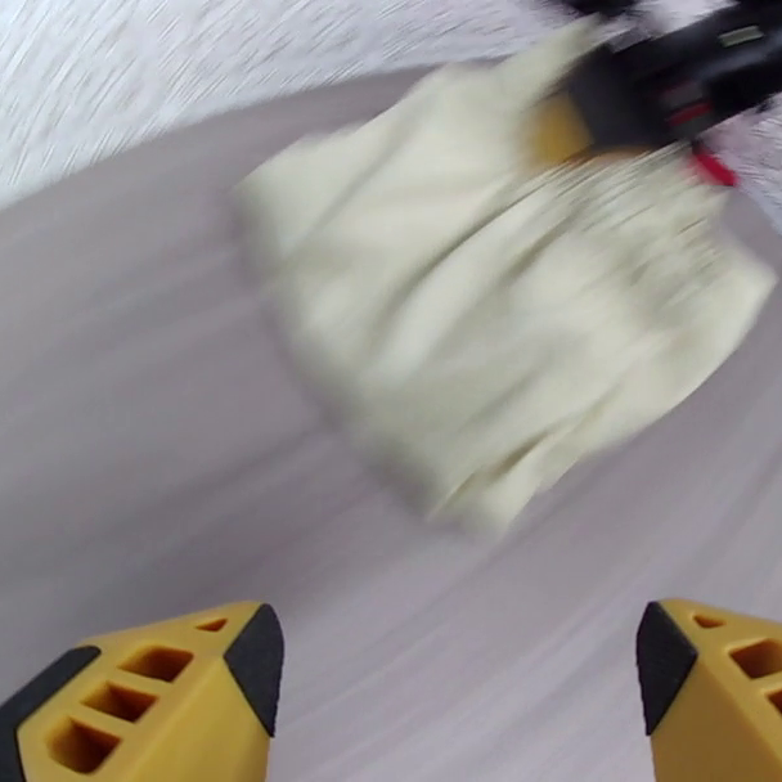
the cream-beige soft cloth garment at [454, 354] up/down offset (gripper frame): 3.9 cm down.
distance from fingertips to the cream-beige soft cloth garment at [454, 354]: 21.7 cm.
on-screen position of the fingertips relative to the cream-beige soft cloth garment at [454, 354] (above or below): Below.
